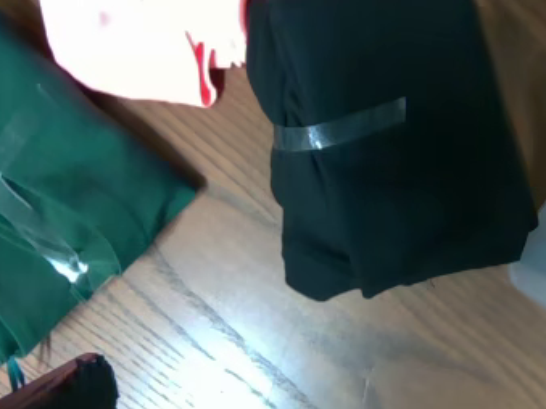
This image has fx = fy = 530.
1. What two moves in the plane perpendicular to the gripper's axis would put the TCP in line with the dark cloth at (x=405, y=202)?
right by 2.7 cm, down by 4.9 cm
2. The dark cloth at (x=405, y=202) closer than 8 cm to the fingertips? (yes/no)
no
